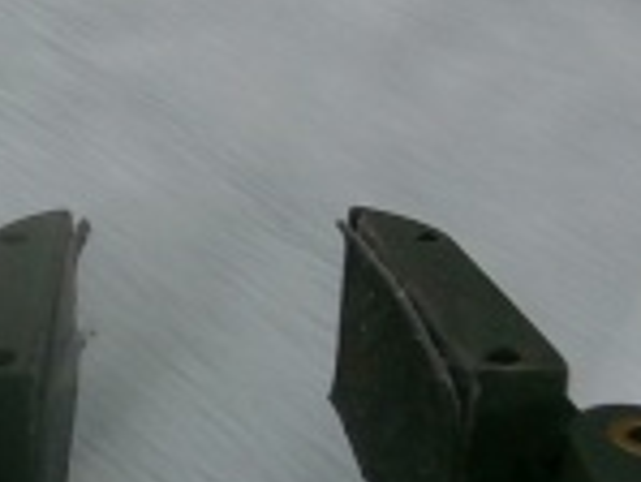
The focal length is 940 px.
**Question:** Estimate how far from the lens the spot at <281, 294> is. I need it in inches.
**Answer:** About 7.9 in.

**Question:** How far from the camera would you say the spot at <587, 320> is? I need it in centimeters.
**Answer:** About 24.0 cm.

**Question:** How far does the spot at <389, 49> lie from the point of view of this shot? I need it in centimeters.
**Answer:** About 27.0 cm.

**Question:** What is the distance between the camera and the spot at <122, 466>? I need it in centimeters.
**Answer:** About 16.1 cm.

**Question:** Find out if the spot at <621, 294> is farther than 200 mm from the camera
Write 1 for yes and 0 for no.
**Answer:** 1

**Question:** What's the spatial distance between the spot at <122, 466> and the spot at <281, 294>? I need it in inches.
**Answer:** About 2.2 in.

